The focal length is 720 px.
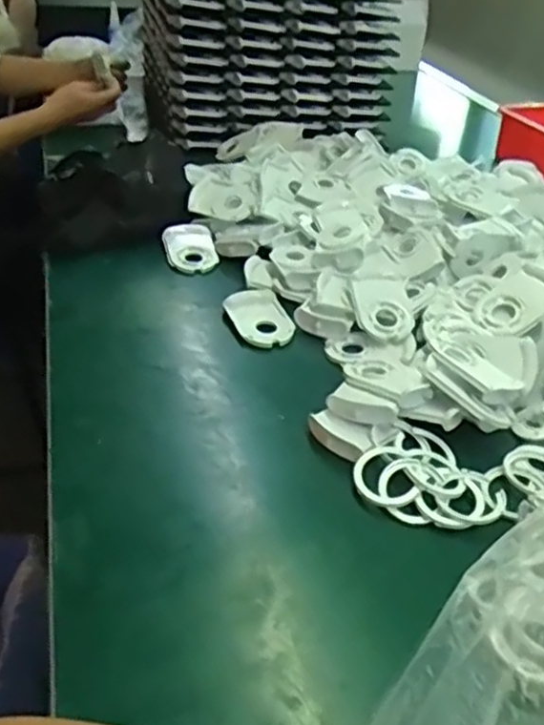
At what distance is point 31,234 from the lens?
950 millimetres

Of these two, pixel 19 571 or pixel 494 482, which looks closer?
pixel 494 482

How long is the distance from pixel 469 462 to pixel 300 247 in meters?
0.348

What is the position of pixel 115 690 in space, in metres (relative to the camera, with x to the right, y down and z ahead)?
(-0.088, 0.184, 0.414)

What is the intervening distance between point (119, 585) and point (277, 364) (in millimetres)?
290

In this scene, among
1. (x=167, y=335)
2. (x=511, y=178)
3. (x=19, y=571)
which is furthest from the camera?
(x=19, y=571)

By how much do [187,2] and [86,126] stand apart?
11.60 inches

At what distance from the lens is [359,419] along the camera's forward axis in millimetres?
600

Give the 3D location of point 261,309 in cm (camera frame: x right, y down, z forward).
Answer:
(-1.2, -5.5, 74.1)

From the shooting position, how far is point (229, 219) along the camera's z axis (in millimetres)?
897

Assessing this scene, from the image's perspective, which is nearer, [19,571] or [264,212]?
[264,212]

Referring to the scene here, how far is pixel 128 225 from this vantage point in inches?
34.74

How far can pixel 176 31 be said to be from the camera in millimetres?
1040

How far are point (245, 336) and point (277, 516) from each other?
0.231 meters

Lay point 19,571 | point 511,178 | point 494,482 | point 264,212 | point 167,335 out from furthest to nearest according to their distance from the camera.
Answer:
point 19,571
point 511,178
point 264,212
point 167,335
point 494,482

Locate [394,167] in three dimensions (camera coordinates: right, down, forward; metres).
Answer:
(0.171, -0.273, 0.988)

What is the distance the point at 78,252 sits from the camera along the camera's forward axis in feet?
2.784

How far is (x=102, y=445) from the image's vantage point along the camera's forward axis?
1.881 ft

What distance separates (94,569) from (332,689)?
0.166 metres

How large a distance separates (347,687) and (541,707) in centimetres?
10.6

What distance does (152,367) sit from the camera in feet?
2.168

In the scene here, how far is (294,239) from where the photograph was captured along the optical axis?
2.772ft

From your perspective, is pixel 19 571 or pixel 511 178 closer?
pixel 511 178
